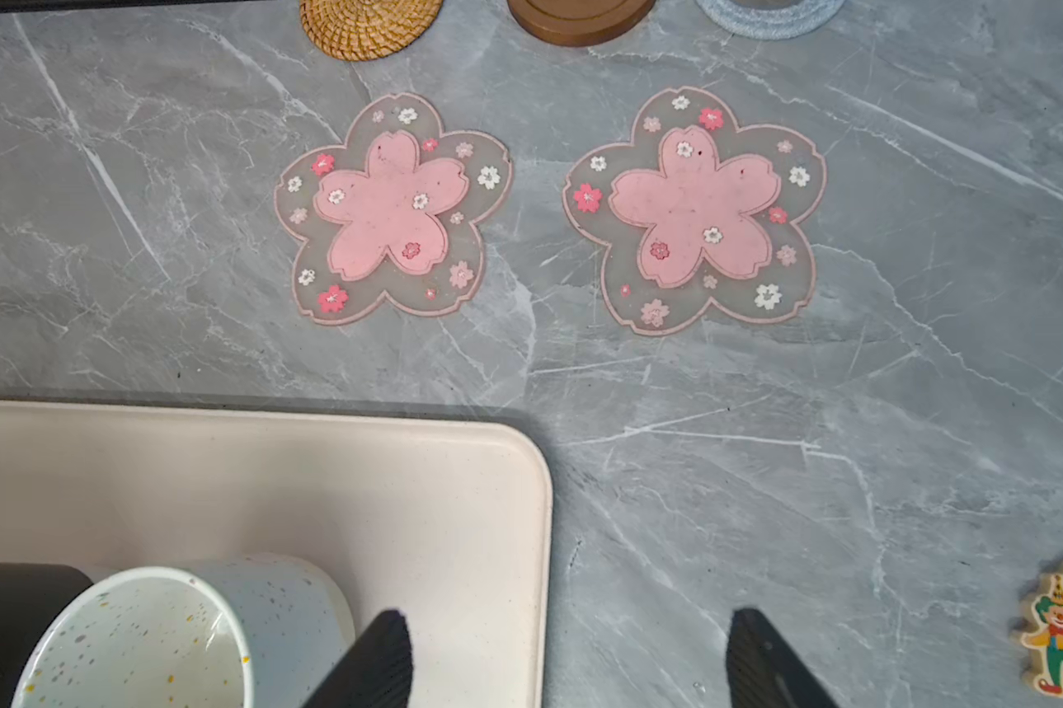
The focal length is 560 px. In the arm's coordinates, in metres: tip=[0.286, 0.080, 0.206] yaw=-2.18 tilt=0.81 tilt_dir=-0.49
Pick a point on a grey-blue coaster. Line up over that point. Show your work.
Grey-blue coaster: pixel (773, 24)
Going straight down, the gripper lands at: (609, 563)
Offset right in the picture ≈ 0.117 m
Offset up in the picture ≈ 0.302 m
Picture right, in the arm's axes = (cos(yaw), sin(yaw)) = (cos(-2.18), sin(-2.18)) = (-0.572, -0.820)
Picture up, in the arm's axes = (-sin(yaw), cos(yaw)) = (0.820, -0.572)
Move = offset right × picture right + offset up × picture up = 0.117 × (-0.572, -0.820) + 0.302 × (0.820, -0.572) = (0.181, -0.269) m
New position = tip + move = (0.286, 0.080) + (0.181, -0.269) = (0.467, -0.189) m
Length of the move = √(0.181² + (-0.269)²) = 0.324 m
Already lined up (within 0.02 m)? 0.324 ≥ 0.02, so no
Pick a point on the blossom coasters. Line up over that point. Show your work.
Blossom coasters: pixel (394, 206)
Going straight down, the gripper lands at: (609, 563)
Offset right in the picture ≈ -0.128 m
Offset up in the picture ≈ 0.196 m
Picture right, in the arm's axes = (cos(yaw), sin(yaw)) = (cos(-2.18), sin(-2.18)) = (-0.572, -0.820)
Picture up, in the arm's axes = (-sin(yaw), cos(yaw)) = (0.820, -0.572)
Move = offset right × picture right + offset up × picture up = -0.128 × (-0.572, -0.820) + 0.196 × (0.820, -0.572) = (0.234, -0.007) m
New position = tip + move = (0.286, 0.080) + (0.234, -0.007) = (0.520, 0.073) m
Length of the move = √(0.234² + (-0.007)²) = 0.234 m
Already lined up (within 0.02 m)? 0.234 ≥ 0.02, so no
